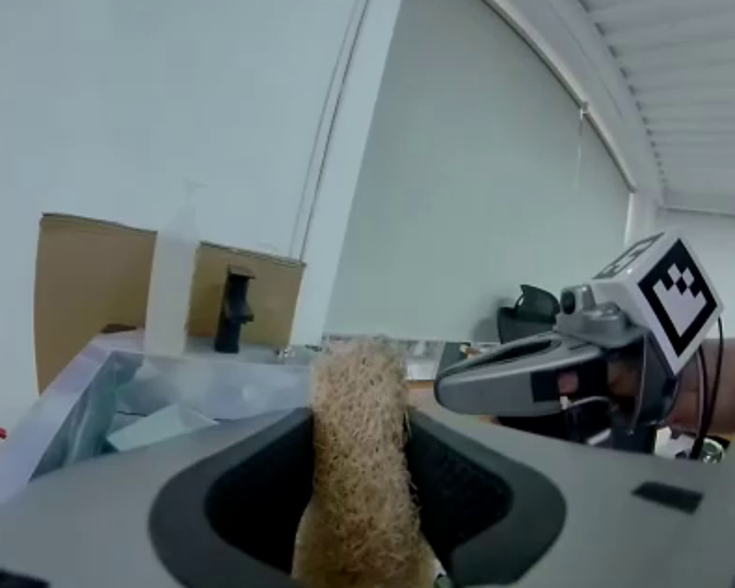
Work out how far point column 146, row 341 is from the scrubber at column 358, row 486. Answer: About 47.9 cm
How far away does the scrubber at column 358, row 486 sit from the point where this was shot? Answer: About 10.2 cm
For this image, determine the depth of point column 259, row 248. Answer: About 63.3 cm
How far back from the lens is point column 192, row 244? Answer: About 41.1 cm
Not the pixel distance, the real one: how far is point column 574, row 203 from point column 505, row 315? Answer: About 116.2 cm
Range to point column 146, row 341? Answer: About 40.0 cm
